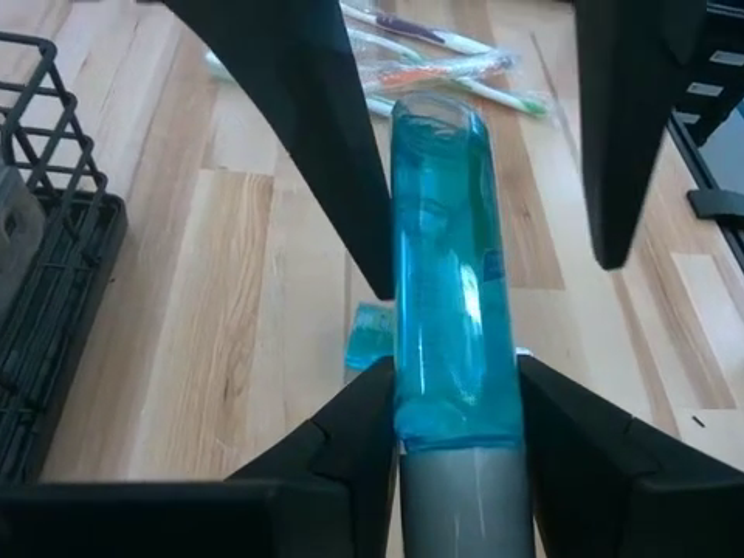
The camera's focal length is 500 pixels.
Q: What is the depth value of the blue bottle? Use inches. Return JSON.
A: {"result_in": 3.2}
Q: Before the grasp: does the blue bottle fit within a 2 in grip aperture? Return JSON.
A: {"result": true}
